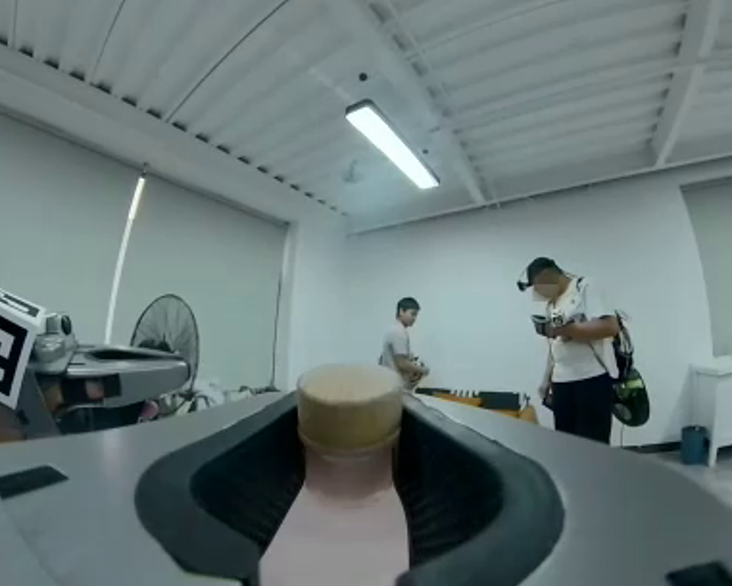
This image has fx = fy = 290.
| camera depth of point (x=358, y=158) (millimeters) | 2723 |
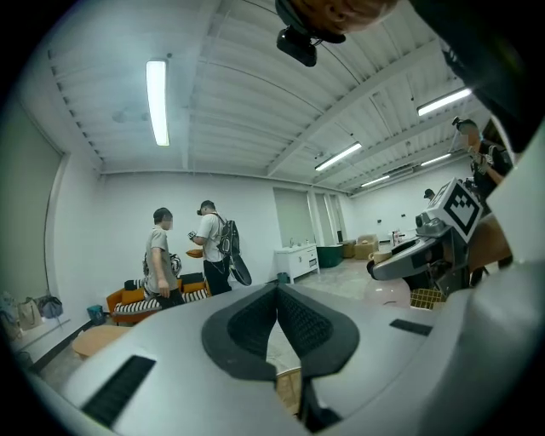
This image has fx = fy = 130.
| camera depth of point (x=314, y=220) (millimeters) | 4206 |
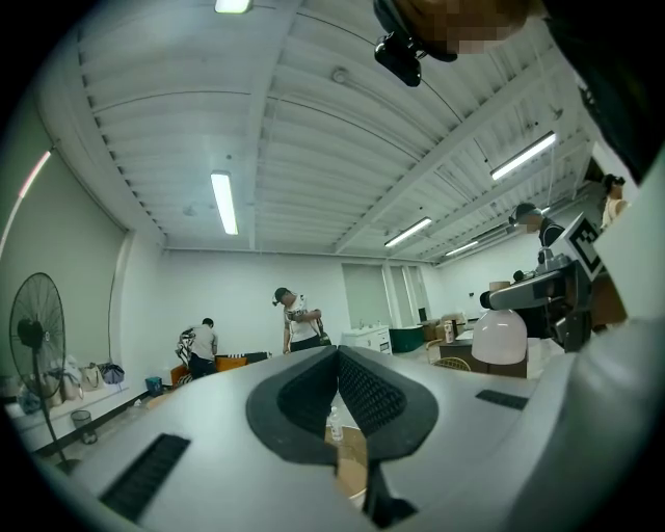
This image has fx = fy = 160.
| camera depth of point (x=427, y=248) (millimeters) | 4751 |
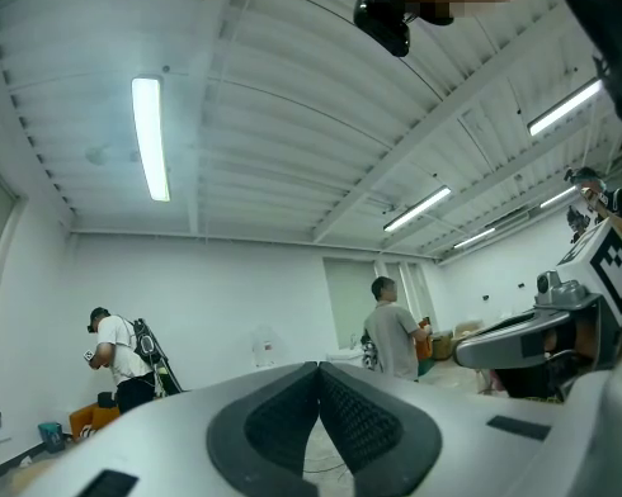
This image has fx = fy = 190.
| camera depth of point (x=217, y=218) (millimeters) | 2706 |
